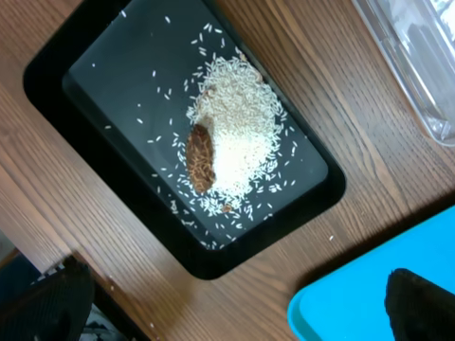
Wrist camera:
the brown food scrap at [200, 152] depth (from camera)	29.2cm
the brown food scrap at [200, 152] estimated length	6.7cm
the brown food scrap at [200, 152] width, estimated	2.5cm
